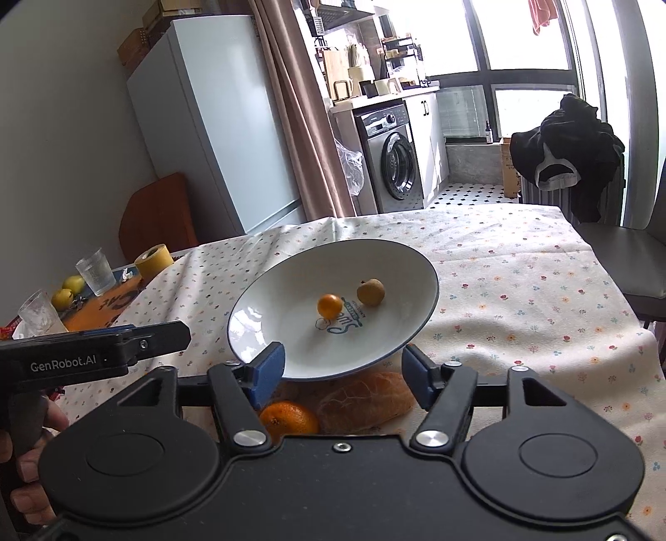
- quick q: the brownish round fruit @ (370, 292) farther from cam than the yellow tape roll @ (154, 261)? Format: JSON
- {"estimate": false}
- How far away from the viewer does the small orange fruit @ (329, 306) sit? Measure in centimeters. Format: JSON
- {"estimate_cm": 30.4}
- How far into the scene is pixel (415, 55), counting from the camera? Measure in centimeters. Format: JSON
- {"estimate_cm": 211.4}
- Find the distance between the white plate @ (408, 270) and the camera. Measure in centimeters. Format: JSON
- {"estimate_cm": 31.4}
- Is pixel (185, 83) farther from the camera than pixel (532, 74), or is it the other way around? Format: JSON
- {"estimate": "pixel (532, 74)"}
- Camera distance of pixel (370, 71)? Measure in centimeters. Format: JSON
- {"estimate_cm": 189.9}
